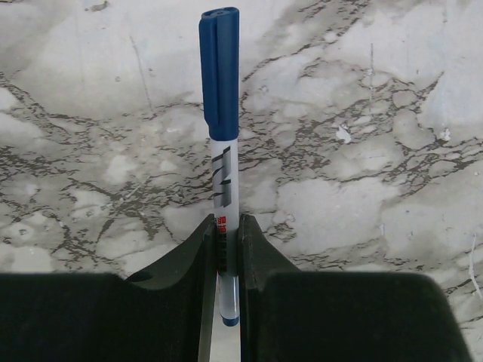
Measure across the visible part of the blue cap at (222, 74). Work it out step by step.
True size ≈ 1.2 cm
Endpoints: (201, 74), (238, 74)
Size in pixels = 238 − 201 = 37 px
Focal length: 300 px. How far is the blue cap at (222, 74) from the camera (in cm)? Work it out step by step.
Distance from the camera = focal length × true size ÷ size in pixels = 300 × 1.2 ÷ 37 = 9.7 cm
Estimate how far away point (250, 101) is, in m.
0.142
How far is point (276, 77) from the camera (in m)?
0.141
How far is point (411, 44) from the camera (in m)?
0.143
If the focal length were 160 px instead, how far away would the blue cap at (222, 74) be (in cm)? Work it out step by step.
Distance from the camera = focal length × true size ÷ size in pixels = 160 × 1.2 ÷ 37 = 5.2 cm
